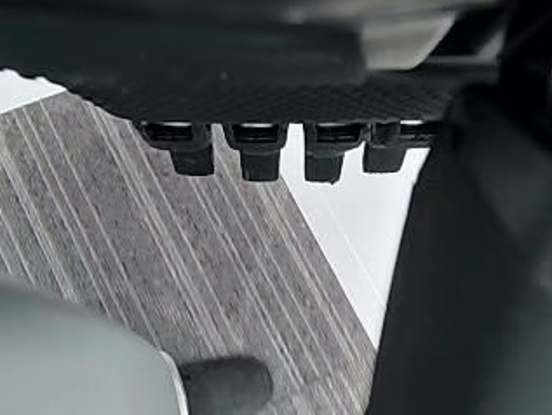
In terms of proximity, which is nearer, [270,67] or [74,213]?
[270,67]

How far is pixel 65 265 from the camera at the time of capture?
1.958 ft

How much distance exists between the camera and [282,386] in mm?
570

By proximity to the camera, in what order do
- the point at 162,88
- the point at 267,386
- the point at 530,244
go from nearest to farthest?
the point at 530,244 → the point at 162,88 → the point at 267,386

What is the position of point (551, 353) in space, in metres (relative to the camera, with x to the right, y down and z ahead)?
(0.023, 0.012, 0.041)

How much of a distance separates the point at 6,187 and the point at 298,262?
357mm

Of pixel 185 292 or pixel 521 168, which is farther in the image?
pixel 185 292

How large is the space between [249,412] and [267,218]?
0.746 feet

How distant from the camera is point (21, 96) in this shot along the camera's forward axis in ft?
2.09

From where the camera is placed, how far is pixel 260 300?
600mm

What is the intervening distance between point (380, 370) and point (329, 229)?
0.51m

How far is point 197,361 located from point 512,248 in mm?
565

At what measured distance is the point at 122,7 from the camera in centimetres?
5.3

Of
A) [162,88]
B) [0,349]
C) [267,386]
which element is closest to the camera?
[162,88]

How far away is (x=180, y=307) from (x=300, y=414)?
0.18 m

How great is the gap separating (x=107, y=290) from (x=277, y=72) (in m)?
0.57

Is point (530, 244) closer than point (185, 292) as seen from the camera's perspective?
Yes

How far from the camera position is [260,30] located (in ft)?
0.18

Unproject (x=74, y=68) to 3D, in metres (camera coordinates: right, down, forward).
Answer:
(-0.024, -0.016, 0.065)

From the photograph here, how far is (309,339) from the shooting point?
58.9 centimetres

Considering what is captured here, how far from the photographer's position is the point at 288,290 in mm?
606

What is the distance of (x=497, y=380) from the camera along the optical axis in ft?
0.14

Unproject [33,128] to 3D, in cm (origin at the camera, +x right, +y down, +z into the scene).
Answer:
(-29.3, -9.5, 64.9)
